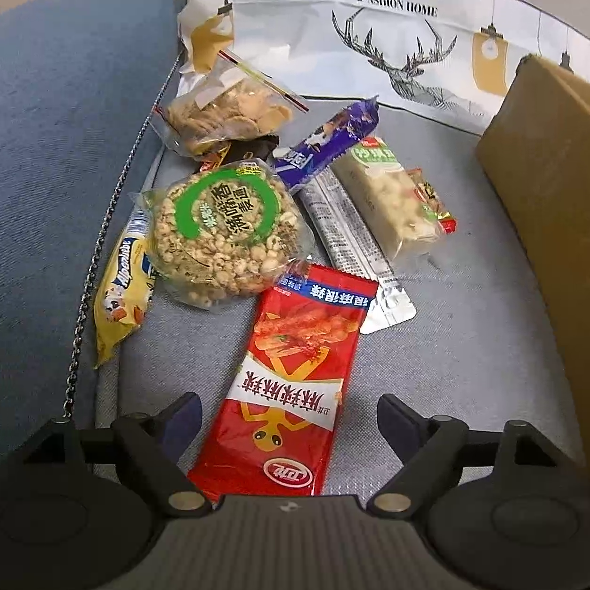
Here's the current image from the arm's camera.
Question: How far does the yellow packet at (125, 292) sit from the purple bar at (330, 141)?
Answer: The yellow packet at (125, 292) lies at a distance from the purple bar at (330, 141) of about 145 mm.

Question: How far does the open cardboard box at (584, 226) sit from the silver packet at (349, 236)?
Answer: The open cardboard box lies at a distance from the silver packet at (349, 236) of about 173 mm.

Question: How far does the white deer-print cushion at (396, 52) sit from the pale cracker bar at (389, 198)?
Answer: The white deer-print cushion lies at a distance from the pale cracker bar at (389, 198) of about 333 mm.

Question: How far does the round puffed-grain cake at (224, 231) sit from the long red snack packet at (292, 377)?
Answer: The round puffed-grain cake lies at a distance from the long red snack packet at (292, 377) of about 84 mm.

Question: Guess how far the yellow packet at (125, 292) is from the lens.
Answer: The yellow packet at (125, 292) lies at roughly 173 mm from the camera.

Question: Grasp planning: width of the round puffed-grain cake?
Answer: To fit around the round puffed-grain cake, the fingers should spread 85 mm.

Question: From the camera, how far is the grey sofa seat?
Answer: The depth at the grey sofa seat is 198 mm.

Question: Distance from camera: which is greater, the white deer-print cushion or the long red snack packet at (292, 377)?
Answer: Of the white deer-print cushion and the long red snack packet at (292, 377), the more remote from the camera is the white deer-print cushion.

